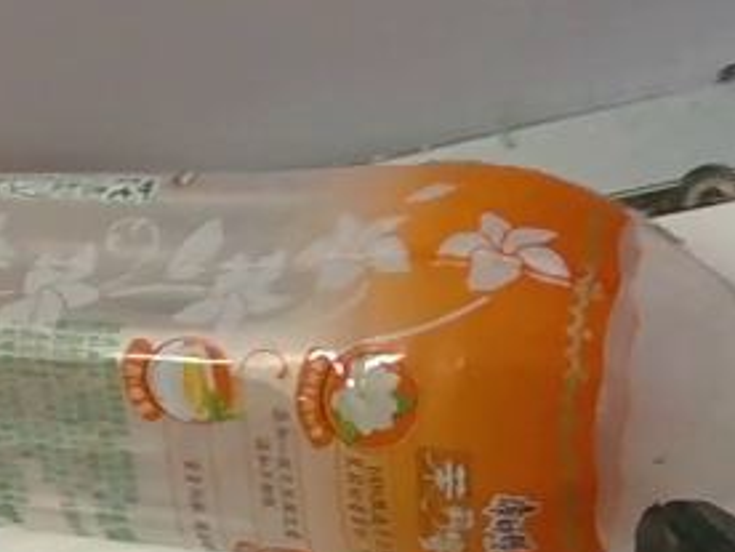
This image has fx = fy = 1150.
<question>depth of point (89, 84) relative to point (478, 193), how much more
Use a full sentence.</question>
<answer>The front-to-back separation from point (478, 193) back to point (89, 84) is 2.4 inches.</answer>
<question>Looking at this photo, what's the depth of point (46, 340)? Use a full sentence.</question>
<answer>The camera is separated from point (46, 340) by 6.6 inches.</answer>
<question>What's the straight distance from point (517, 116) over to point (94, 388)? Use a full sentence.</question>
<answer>The segment joining point (517, 116) and point (94, 388) has a length of 4.5 inches.</answer>
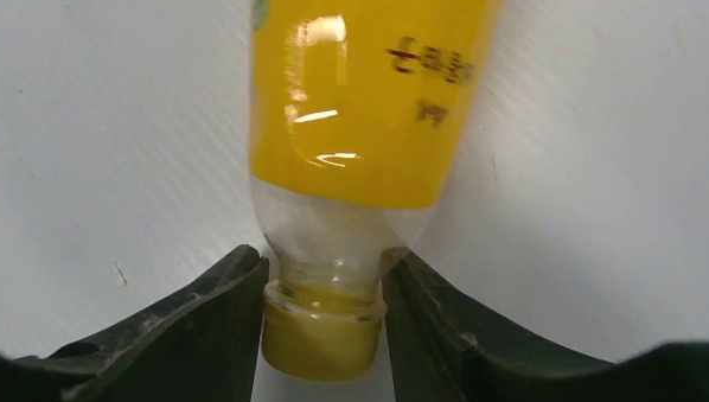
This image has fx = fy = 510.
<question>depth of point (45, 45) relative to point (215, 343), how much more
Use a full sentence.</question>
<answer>The front-to-back separation from point (215, 343) back to point (45, 45) is 2.8 inches.</answer>
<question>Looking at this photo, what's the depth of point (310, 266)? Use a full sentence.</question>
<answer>The camera is separated from point (310, 266) by 4.7 inches.</answer>
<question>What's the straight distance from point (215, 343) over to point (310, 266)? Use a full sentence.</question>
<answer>The segment joining point (215, 343) and point (310, 266) has a length of 1.2 inches.</answer>
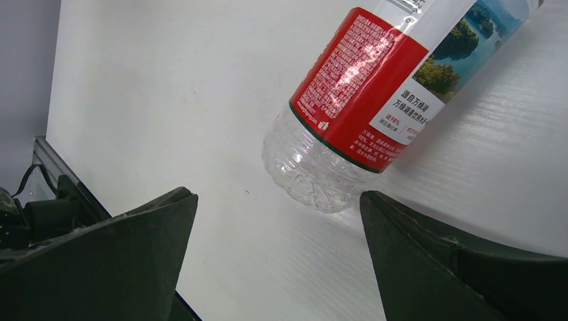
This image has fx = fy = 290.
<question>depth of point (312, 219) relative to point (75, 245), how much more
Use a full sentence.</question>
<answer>The front-to-back separation from point (75, 245) back to point (312, 219) is 5.2 inches.</answer>
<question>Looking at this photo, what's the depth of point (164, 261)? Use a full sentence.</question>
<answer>The camera is separated from point (164, 261) by 4.4 inches.</answer>
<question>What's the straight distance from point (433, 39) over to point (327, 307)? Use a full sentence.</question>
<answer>The segment joining point (433, 39) and point (327, 307) has a length of 6.8 inches.</answer>
